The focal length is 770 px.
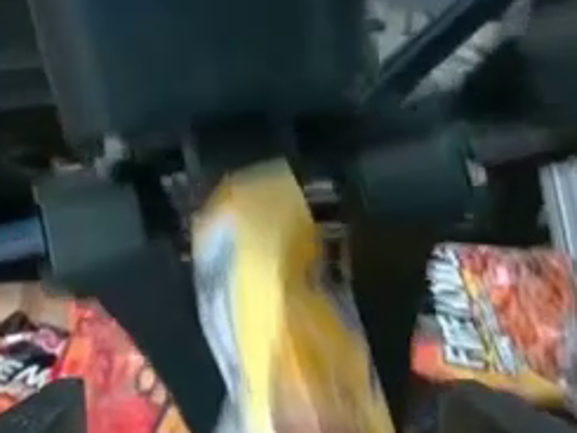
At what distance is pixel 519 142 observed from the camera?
0.17 metres

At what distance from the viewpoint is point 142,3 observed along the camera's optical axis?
0.364 feet

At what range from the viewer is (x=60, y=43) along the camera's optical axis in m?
0.11

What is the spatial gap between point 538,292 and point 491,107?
0.27 m

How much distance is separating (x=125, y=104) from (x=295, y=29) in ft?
0.09

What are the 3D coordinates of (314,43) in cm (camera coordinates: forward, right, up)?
(11.5, 0.3, 2.5)

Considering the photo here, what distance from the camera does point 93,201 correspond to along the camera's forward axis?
0.15 meters

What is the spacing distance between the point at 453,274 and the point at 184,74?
330 mm

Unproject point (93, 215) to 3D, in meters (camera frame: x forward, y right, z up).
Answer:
(0.155, -0.041, 0.000)

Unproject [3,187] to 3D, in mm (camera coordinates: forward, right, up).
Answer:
(176, -68, 7)

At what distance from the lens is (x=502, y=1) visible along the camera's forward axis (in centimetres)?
50.7

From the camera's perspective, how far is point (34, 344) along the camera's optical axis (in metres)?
0.41

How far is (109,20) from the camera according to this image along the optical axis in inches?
4.35

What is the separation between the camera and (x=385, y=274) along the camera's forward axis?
0.16 metres

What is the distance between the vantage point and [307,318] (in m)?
0.13
